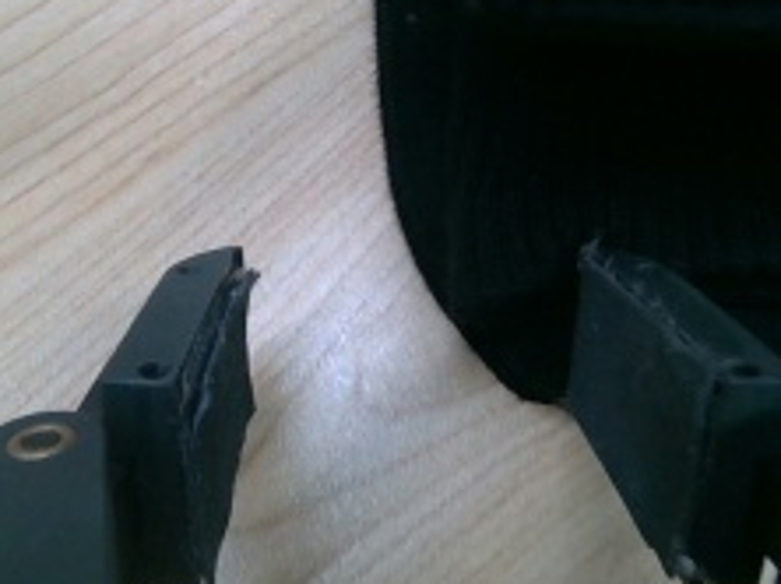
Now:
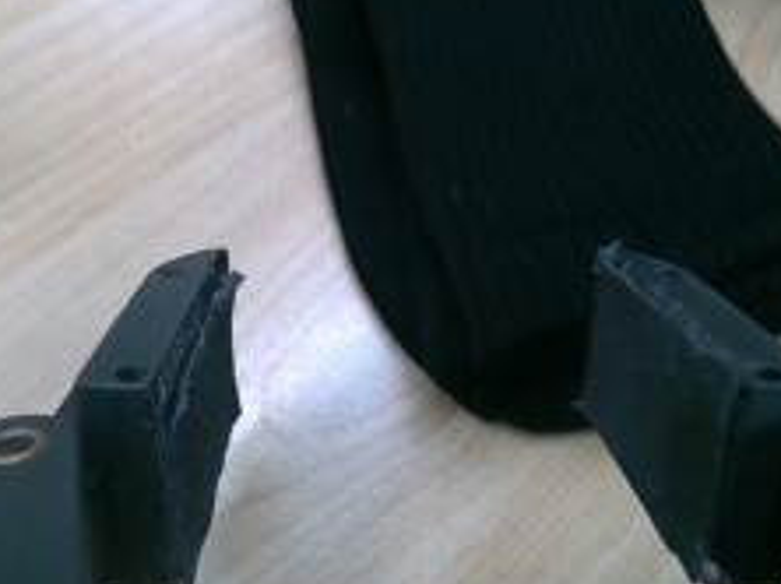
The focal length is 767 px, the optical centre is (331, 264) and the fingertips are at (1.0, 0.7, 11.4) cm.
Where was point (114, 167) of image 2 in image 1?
[176, 107]
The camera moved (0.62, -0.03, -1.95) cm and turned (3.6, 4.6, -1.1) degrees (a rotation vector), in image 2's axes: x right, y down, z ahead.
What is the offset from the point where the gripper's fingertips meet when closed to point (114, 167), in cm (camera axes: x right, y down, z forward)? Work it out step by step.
In image 1: (176, 107)
Lens distortion: small
Corrected for the turn = (176, 107) rotated by (-3.6, -4.6, 1.1) degrees = (115, 151)
Parallax in y = 151 - 167 = -16 px
Pixels from centre = 151 - 264 = -113 px
Depth = (focal length * move down - pixels from centre * move ahead) / parallax = (767 * (-0.03) - (-113) * (-1.95)) / (-16) = (-23.01 - 220.35) / (-16) = -243.36 / (-16) = 15.2 cm
Right of the camera = (x - centre x) * depth / focal length = (114 - 331) * 15.2 / 767 = -4.3 cm
Down from the camera = (y - centre y) * depth / focal length = (167 - 264) * 15.2 / 767 = -1.9 cm
From the fingertips = (right, down, depth) - fingertips = (-4.3, -1.9, 15.2) - (1.0, 0.7, 11.4) = (-5.3, -2.6, 3.8) cm
Would closing now pinch that exact spot? no
